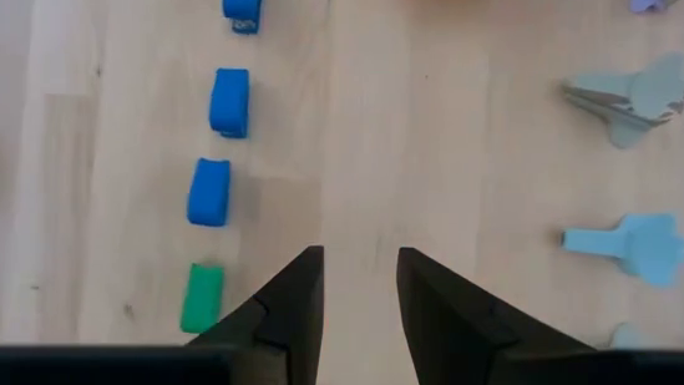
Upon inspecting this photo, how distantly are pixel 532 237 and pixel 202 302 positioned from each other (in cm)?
19.3

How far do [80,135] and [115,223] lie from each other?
0.190 ft

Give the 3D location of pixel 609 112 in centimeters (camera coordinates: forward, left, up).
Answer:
(23.9, -15.5, 4.6)

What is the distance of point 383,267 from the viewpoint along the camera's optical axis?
23.9 cm

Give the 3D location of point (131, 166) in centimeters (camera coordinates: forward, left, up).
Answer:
(23.7, 12.6, 1.6)

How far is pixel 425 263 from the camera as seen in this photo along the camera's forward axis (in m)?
0.093

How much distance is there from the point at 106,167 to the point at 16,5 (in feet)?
0.380

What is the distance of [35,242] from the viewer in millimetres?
233

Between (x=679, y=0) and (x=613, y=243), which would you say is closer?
(x=613, y=243)

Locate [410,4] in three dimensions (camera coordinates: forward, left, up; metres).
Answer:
(0.247, -0.041, 0.114)

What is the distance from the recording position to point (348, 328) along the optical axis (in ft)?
0.778

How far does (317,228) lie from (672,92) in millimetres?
194

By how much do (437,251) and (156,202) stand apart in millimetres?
170

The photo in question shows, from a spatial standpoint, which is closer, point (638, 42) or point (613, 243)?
point (613, 243)

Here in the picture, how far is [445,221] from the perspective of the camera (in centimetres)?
24.2

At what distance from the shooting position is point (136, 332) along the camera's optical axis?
23.3 centimetres

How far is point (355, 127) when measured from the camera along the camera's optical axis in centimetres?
24.2

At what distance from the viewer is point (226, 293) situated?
236mm

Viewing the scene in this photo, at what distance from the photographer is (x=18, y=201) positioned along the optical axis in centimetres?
23.4

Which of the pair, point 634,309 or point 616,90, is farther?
point 634,309

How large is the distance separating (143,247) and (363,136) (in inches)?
5.76
